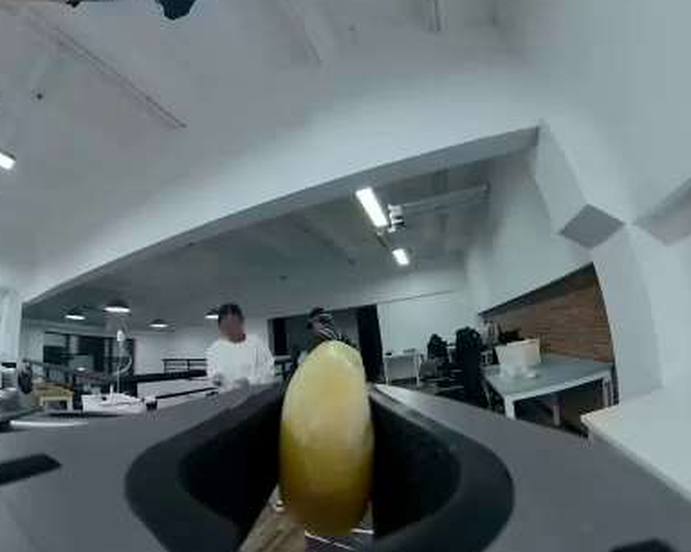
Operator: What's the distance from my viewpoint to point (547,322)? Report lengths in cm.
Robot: ~247.3 centimeters
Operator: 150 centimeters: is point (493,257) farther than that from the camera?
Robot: Yep
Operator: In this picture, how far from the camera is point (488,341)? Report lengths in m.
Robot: ~4.207 meters
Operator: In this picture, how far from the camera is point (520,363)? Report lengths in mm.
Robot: ~2074 millimeters
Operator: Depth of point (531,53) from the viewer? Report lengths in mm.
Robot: ~1131 millimeters
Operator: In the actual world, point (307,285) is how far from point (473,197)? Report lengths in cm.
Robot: ~418.8 centimeters
